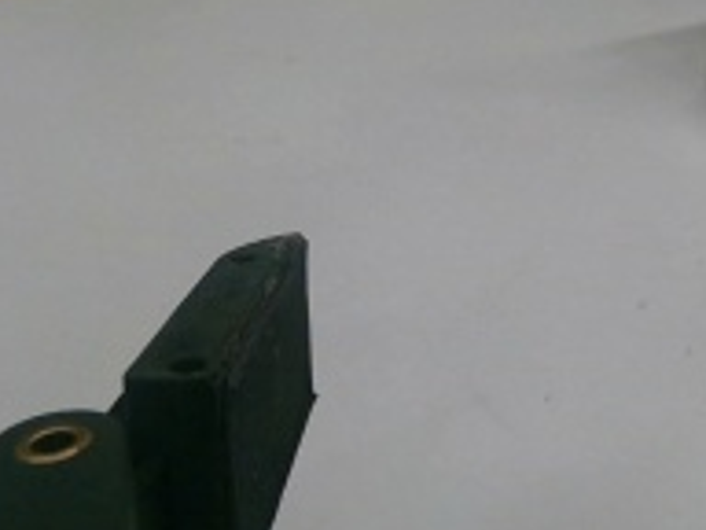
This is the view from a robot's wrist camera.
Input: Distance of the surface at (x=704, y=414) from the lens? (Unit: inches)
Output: around 8.7 in
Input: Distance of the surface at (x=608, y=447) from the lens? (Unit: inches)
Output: around 8.3 in
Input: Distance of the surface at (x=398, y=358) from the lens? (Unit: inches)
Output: around 9.2 in
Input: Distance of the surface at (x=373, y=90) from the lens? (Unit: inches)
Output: around 14.0 in
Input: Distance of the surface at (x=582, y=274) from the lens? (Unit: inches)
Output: around 10.4 in
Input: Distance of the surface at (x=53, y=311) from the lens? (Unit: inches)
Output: around 9.7 in
